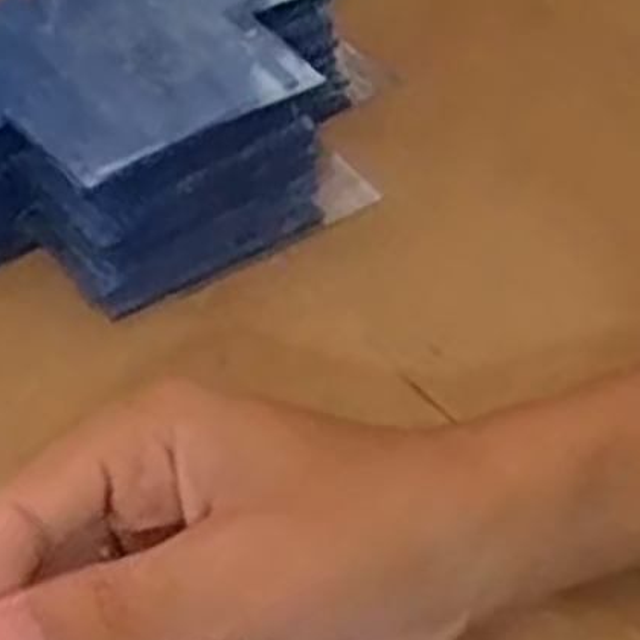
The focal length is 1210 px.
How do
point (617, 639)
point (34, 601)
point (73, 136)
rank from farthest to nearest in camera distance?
point (73, 136) → point (617, 639) → point (34, 601)

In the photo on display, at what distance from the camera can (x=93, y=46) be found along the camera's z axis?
39.7 cm

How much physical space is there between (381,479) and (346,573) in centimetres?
2.2

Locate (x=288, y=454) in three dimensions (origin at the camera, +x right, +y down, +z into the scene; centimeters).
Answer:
(-0.7, 3.0, 27.4)

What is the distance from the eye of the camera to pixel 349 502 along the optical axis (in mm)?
267

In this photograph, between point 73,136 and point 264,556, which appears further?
point 73,136

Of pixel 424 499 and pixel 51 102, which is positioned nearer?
pixel 424 499

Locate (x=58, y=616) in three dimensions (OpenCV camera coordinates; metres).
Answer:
(-0.053, 0.060, 0.251)

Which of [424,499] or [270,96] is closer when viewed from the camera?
[424,499]

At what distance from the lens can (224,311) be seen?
1.287 ft

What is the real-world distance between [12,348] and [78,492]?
0.118 meters

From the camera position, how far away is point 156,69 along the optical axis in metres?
0.392

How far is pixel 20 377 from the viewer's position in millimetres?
372

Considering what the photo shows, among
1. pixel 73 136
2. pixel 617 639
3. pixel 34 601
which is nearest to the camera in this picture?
pixel 34 601

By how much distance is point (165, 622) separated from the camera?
25.6cm

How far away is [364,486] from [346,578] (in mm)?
20

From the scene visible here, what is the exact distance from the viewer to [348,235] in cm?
42.1

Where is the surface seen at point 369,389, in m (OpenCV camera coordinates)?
(0.015, 0.021, 0.374)

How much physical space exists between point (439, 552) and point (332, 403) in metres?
0.109

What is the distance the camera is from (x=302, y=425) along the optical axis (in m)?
0.282

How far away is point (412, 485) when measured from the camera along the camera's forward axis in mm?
274

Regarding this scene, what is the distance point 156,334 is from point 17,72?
0.095 m
